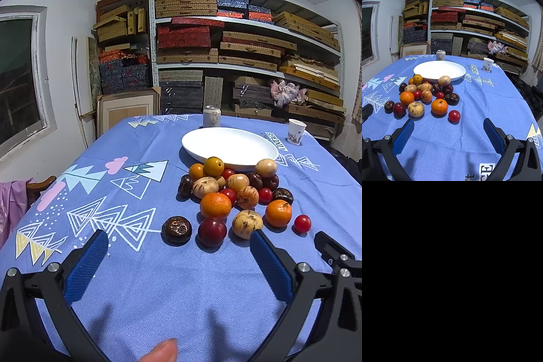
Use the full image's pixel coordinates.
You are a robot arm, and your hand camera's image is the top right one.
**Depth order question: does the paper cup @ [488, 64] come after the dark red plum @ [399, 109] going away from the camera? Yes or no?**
yes

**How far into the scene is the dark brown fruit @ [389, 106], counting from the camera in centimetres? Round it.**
20

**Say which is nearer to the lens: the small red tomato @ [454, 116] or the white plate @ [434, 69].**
small red tomato

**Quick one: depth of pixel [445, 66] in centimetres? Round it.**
50

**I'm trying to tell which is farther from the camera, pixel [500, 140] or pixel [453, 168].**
pixel [453, 168]

